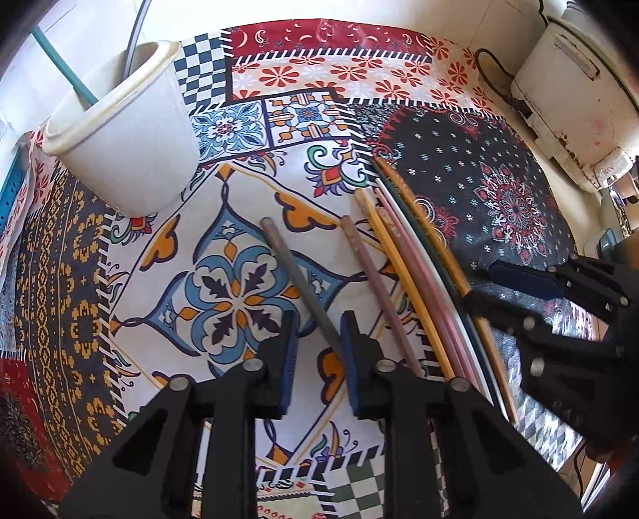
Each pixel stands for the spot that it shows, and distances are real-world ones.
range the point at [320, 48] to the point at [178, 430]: 33.3 cm.
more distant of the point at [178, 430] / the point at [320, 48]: The point at [320, 48].
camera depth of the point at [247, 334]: 12.3 cm.
